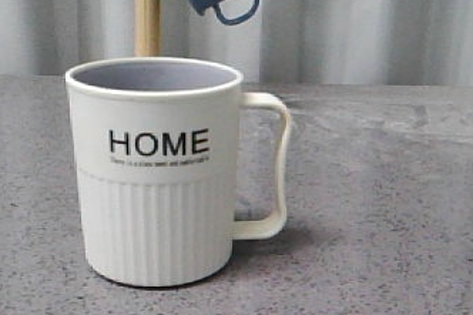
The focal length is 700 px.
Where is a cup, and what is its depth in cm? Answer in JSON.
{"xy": [154, 120], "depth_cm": 29.1}
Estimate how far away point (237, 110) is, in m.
0.32
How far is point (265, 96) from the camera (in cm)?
33.8
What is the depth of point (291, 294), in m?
0.33
